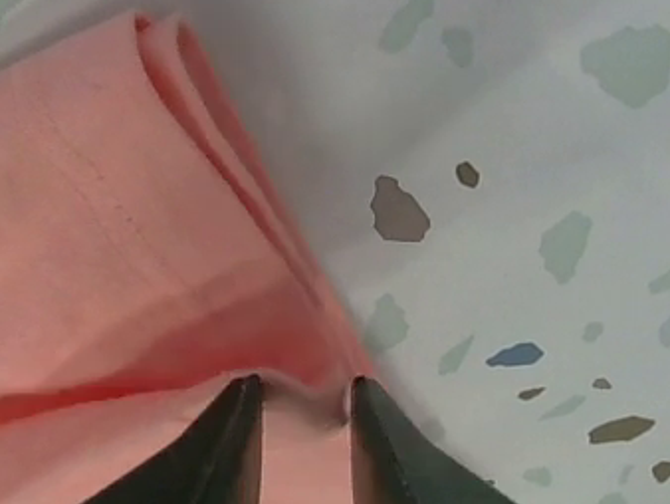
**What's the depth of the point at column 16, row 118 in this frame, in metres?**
~0.150 m.

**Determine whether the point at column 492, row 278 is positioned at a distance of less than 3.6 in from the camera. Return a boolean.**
False

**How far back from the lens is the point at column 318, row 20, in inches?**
~6.0 in.

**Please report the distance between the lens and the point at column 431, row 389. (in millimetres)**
~221 mm.

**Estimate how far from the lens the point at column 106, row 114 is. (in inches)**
~6.0 in.

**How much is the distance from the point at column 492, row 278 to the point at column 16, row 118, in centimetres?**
~11.7 cm.

